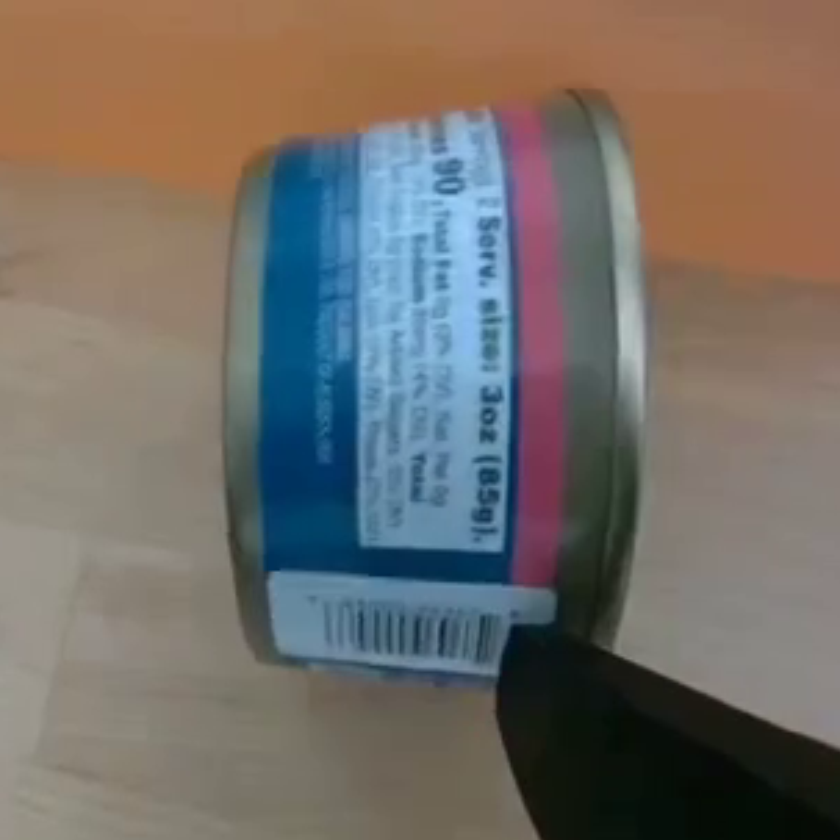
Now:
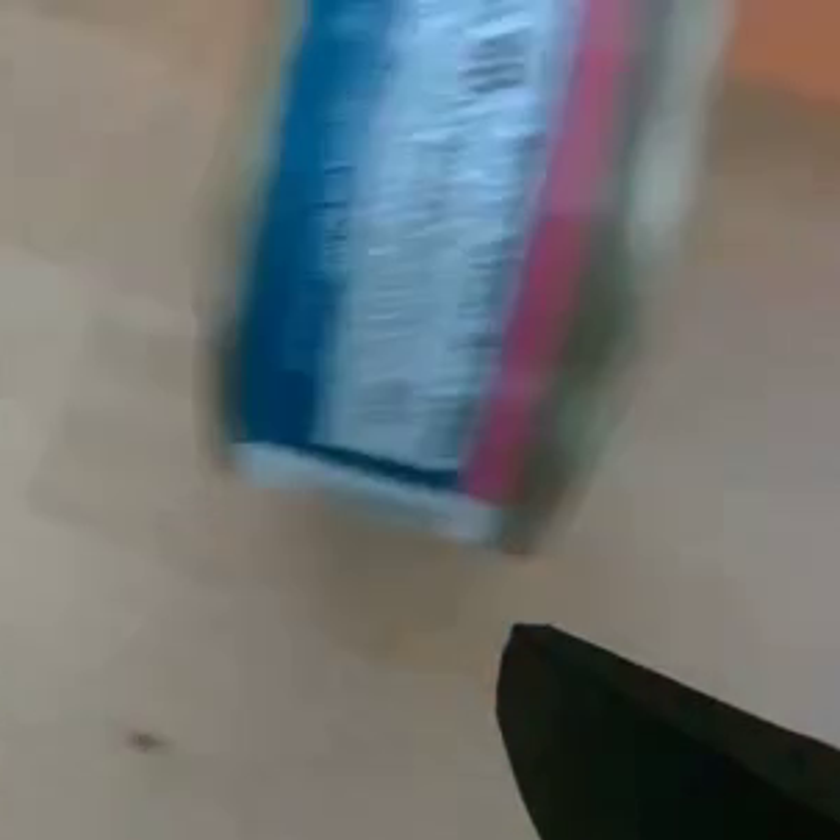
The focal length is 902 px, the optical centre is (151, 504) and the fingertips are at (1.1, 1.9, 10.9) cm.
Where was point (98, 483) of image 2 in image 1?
[110, 731]
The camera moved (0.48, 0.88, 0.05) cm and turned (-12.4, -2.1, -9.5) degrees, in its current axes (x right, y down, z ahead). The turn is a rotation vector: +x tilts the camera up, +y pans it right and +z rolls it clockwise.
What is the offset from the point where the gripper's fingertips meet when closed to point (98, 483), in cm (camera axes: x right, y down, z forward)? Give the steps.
Match in image 1: (110, 731)
Lens distortion: small
With the camera's turn undone = (110, 731) rotated by (12.4, 2.1, 9.5) degrees = (124, 525)
Disparity in y = 525 − 483 = 42 px
Pixels from centre = 525 − 504 = 21 px
Depth = (focal length × move down − pixels from centre × move ahead) ÷ disparity = (902 × 0.88 − 21 × 0.05) ÷ 42 = (793.76 − 1.05) ÷ 42 = 792.71 ÷ 42 = 18.9 cm
Right of the camera = (x − centre x) × depth ÷ focal length = (98 − 151) × 18.9 ÷ 902 = -1.1 cm
Down from the camera = (y − centre y) × depth ÷ focal length = (483 − 504) × 18.9 ÷ 902 = -0.4 cm
Offset = (right, down, depth) − fingertips = (-1.1, -0.4, 18.9) − (1.1, 1.9, 10.9) = (-2.2, -2.3, 8.0) cm
Between the fingers? no
